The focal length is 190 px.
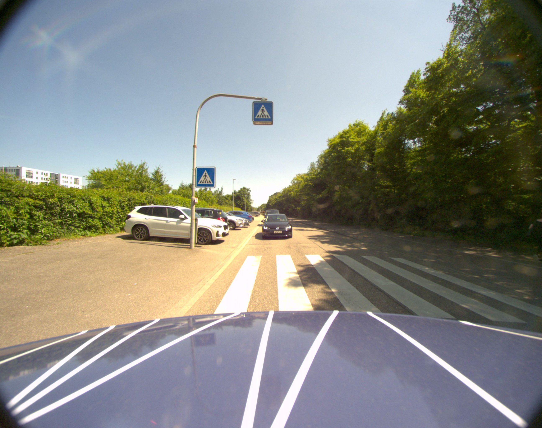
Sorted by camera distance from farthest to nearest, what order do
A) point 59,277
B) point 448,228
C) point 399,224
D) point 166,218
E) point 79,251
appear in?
1. point 399,224
2. point 448,228
3. point 166,218
4. point 79,251
5. point 59,277

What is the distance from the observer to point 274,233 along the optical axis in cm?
1099

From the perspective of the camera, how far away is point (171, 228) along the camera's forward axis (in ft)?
27.6

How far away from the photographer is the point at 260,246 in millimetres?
9592

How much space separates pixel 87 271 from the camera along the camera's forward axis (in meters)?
4.72

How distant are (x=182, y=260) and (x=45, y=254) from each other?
4.17m

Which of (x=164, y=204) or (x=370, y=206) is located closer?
(x=164, y=204)

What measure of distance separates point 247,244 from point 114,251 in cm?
541

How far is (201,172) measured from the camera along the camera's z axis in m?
7.29

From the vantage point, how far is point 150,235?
8497 mm

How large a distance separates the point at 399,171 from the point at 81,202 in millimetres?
20398

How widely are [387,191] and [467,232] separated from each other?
7.54 metres

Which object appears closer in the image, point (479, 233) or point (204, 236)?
point (204, 236)

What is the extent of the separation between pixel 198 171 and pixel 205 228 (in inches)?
97.2

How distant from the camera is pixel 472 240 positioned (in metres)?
10.1

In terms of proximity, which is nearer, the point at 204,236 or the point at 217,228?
the point at 217,228

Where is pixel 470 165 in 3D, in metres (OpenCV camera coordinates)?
(9.67, -2.48, 9.26)

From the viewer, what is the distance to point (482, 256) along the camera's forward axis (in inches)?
292

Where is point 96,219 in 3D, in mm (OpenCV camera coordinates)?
(-8142, 144, 8804)

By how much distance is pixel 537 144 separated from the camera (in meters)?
9.42

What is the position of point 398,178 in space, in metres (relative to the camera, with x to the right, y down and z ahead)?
(10.42, -3.12, 15.75)

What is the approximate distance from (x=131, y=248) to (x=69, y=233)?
3109 mm

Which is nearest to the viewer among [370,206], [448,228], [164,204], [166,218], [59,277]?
[59,277]
